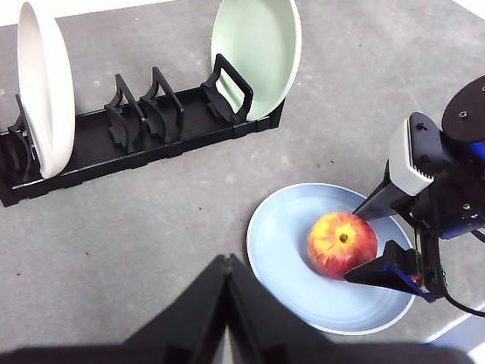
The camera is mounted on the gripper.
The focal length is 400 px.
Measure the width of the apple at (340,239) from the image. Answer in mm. 74 millimeters
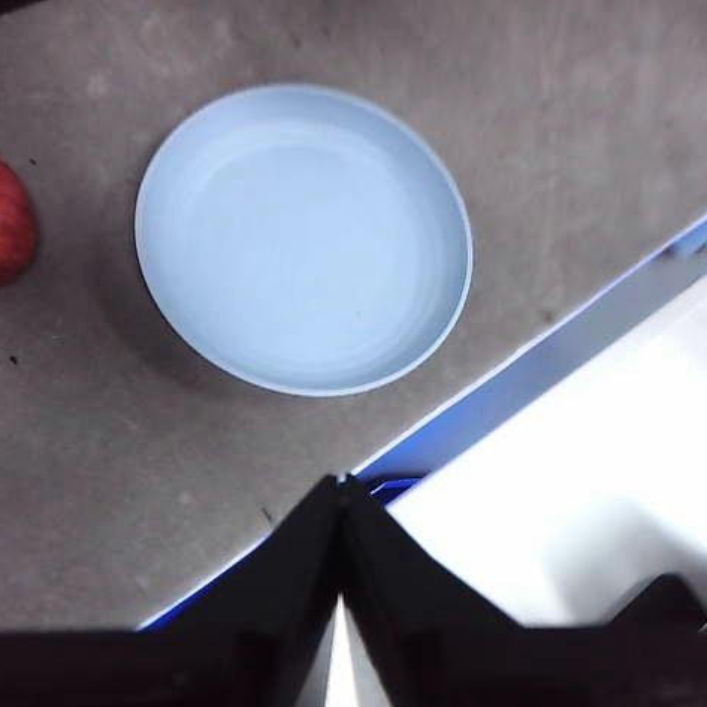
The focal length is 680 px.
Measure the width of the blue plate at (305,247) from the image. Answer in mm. 196 millimeters
